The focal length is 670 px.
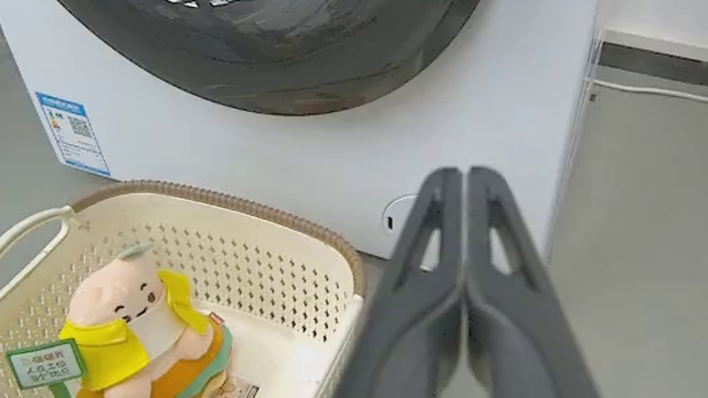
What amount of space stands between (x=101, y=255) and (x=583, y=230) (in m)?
0.535

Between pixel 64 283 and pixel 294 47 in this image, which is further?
pixel 64 283

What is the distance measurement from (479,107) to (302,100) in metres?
0.147

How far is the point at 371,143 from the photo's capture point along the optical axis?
0.621m

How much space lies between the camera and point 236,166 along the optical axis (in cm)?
72.8

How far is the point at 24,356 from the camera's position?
543mm

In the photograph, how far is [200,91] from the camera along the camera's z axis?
605 millimetres

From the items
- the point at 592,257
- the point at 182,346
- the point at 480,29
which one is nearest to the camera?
the point at 480,29

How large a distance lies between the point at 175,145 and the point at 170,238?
0.116m

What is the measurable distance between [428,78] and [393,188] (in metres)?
0.140

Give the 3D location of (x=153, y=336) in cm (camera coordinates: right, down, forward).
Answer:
(-16.3, 11.1, 57.9)

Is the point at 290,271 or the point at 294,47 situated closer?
the point at 294,47

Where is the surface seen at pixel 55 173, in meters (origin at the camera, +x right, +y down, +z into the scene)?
(-0.384, -0.037, 0.917)

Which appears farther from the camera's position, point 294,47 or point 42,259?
point 42,259

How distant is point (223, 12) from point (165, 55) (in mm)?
77

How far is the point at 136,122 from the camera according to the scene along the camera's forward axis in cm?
75.0

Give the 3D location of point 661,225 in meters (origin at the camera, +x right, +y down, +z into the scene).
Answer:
(0.385, 0.034, 0.791)

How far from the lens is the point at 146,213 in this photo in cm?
67.0

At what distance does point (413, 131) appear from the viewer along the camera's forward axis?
588 millimetres

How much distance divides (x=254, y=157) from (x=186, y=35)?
172mm

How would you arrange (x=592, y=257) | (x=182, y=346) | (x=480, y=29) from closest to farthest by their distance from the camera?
(x=480, y=29), (x=182, y=346), (x=592, y=257)

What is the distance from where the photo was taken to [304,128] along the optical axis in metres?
0.647

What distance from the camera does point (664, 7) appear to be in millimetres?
929
